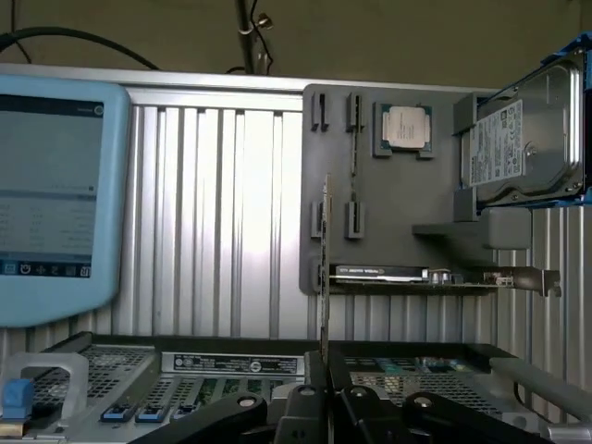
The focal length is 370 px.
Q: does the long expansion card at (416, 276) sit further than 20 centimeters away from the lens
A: yes
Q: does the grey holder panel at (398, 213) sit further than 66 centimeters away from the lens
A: no
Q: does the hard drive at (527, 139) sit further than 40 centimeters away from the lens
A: no
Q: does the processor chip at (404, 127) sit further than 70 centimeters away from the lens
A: no
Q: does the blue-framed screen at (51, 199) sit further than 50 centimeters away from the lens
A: no
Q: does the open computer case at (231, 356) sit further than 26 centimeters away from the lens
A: yes
